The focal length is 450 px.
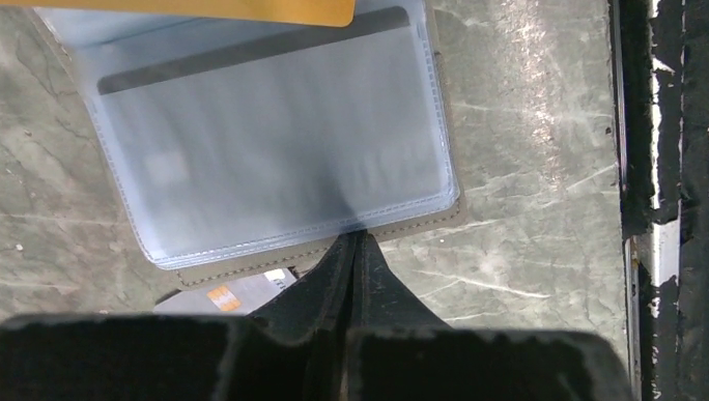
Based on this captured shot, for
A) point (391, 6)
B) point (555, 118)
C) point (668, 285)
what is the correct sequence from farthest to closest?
point (668, 285) > point (555, 118) > point (391, 6)

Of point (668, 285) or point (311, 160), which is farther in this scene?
point (668, 285)

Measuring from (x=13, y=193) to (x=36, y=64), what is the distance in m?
0.046

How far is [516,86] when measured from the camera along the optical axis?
134mm

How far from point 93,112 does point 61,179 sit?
3.5 centimetres

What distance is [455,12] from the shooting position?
124 mm

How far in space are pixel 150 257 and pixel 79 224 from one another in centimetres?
3.4

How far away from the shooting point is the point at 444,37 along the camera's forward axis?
0.417 feet

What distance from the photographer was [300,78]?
121mm

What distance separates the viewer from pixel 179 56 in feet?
0.395

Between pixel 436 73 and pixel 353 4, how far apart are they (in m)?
0.033

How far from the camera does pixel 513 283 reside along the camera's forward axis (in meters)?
0.169

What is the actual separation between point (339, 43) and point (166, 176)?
63mm

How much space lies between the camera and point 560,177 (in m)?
0.148

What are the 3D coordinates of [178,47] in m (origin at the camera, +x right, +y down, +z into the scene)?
(-0.046, -0.041, 0.120)

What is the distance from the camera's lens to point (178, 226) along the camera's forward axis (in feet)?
0.450

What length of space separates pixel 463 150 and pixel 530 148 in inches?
0.87

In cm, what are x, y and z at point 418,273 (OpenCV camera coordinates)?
(2.4, 2.7, 16.6)

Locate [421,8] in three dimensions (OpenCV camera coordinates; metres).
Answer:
(0.018, -0.053, 0.120)

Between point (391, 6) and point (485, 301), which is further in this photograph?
point (485, 301)

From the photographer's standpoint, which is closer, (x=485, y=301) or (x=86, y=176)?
(x=86, y=176)

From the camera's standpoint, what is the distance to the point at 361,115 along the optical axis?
0.414 feet

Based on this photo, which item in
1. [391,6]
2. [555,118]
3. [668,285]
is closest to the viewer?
[391,6]
